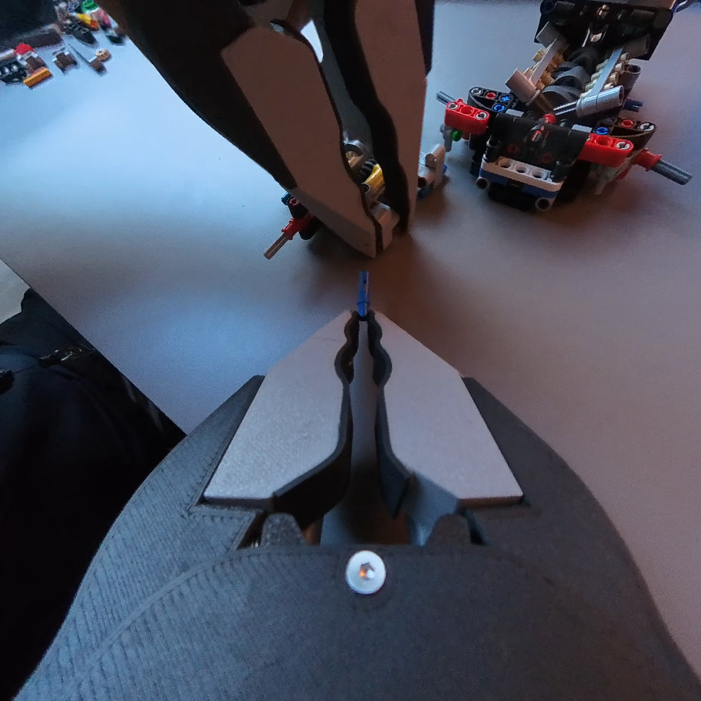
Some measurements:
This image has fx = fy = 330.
(1) From the camera, how far is the spot at <394, 52>?
(A) 5.5cm
(B) 11.0cm
Solution: B
(2) Tell me if the plain grey bench at pixel <567, 336> is beyond 20cm from the camera.
(A) Yes
(B) No
Solution: B
(3) Let me know the depth of the spot at <604, 190>.
(A) 23.4cm
(B) 16.1cm
Solution: B
(4) What's the range from the camera to the spot at <496, 594>?
(A) 4.7cm
(B) 3.1cm
Solution: A
(5) Find the depth of the spot at <348, 22>.
(A) 9.9cm
(B) 4.6cm
Solution: A
